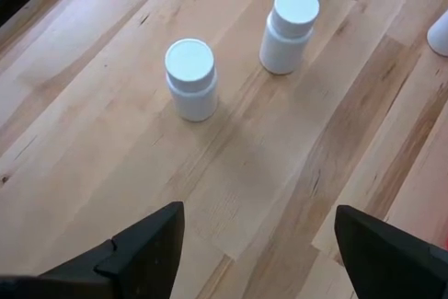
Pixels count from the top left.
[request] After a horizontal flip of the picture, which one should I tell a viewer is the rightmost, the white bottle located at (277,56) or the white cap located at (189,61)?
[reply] The white cap.
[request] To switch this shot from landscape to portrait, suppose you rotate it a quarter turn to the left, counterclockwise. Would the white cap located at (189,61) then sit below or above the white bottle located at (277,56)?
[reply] Below.
